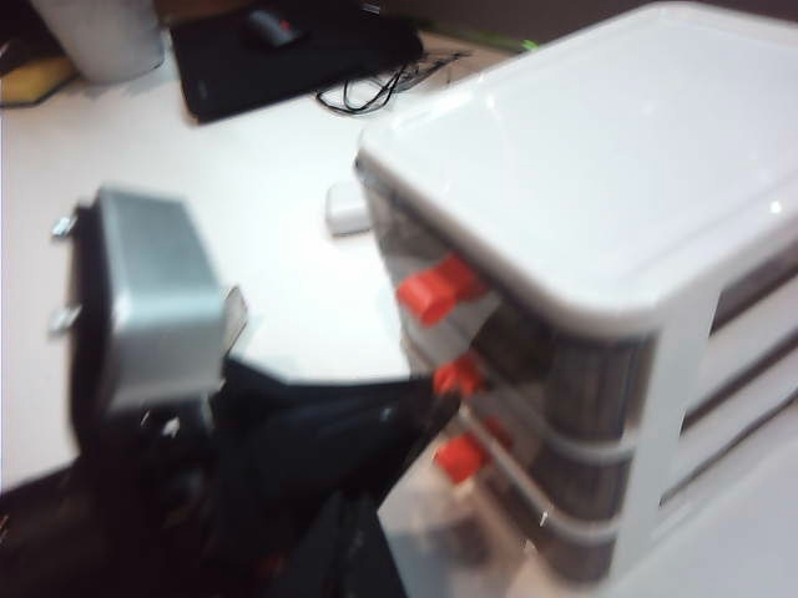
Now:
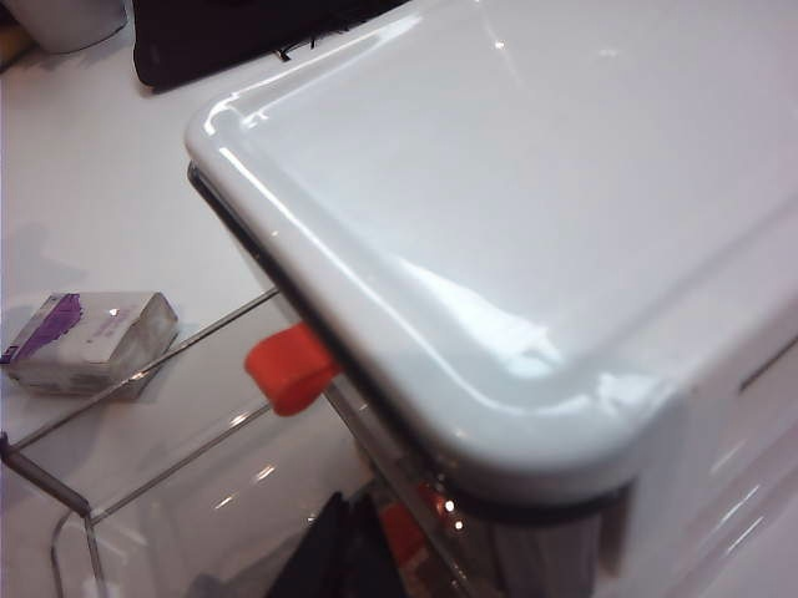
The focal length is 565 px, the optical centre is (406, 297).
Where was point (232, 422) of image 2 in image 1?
hidden
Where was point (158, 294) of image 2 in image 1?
[236, 288]
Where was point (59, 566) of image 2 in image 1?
hidden
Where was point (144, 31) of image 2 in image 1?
[188, 69]
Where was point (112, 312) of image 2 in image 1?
hidden
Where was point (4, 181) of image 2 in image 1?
[63, 193]
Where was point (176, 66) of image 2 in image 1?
[222, 102]
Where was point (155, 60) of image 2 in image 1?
[202, 94]
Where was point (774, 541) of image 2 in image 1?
[743, 474]
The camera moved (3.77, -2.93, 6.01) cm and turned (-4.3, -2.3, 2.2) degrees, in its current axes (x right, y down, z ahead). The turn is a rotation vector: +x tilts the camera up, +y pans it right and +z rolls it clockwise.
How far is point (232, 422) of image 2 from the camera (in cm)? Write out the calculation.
Match in image 1: hidden, so can't triangulate
Depth ≈ 27.5 cm
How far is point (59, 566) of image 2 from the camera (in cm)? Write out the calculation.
Match in image 1: hidden, so can't triangulate
Depth ≈ 24.2 cm
